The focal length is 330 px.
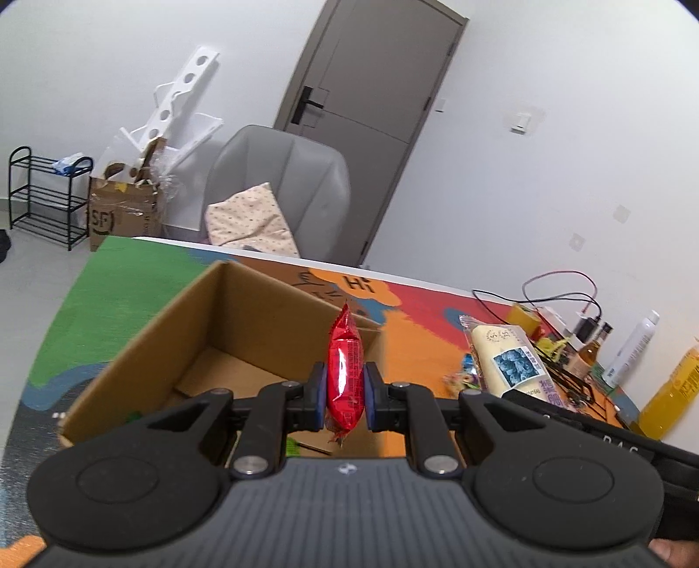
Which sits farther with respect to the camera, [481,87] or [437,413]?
[481,87]

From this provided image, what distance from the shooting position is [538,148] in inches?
43.37

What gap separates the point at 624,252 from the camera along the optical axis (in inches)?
29.58

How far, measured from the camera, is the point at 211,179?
91.8 centimetres

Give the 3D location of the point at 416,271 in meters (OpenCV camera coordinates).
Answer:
(0.387, -0.113, 1.791)

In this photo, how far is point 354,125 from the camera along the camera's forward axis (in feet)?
6.002

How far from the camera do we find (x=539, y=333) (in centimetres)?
65.8

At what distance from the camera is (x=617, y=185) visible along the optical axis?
77.1 cm

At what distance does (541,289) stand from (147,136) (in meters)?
1.982

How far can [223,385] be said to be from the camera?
0.277 meters

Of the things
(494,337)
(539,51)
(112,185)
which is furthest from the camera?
(112,185)

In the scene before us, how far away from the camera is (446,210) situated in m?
1.627

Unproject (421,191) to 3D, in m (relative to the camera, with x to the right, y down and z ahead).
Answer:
(0.450, -0.605, 1.855)

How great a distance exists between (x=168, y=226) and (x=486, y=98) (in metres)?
1.972

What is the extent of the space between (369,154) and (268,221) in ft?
3.991

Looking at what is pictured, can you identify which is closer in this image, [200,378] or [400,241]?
[200,378]

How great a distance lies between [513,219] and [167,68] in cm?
194.0

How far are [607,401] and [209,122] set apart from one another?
6.602 ft

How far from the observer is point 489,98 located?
4.509 ft

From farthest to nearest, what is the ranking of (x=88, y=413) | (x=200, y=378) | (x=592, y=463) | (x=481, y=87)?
(x=481, y=87) > (x=200, y=378) > (x=88, y=413) > (x=592, y=463)

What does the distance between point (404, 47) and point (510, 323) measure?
1.847 metres

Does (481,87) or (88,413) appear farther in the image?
(481,87)

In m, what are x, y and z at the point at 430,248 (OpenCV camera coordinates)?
(0.449, -0.236, 1.708)
